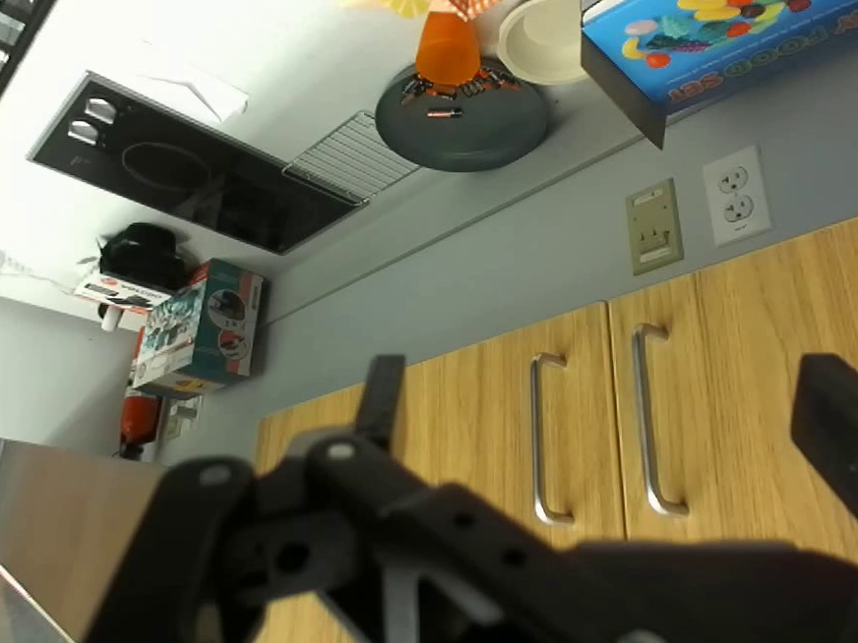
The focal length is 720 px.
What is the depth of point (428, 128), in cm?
110.3
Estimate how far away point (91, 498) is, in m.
0.684
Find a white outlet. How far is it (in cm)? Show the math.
Pixel: (733, 174)
Endpoints: (708, 201), (765, 190)
Apparent size = sqrt((765 - 708)**2 + (201 - 190)**2) = 58 px
Actual size ~ 6.5 cm
Depth = focal length * actual size / apparent size = 720 * 6.5 / 58 = 80.7 cm
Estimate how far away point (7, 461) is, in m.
0.625
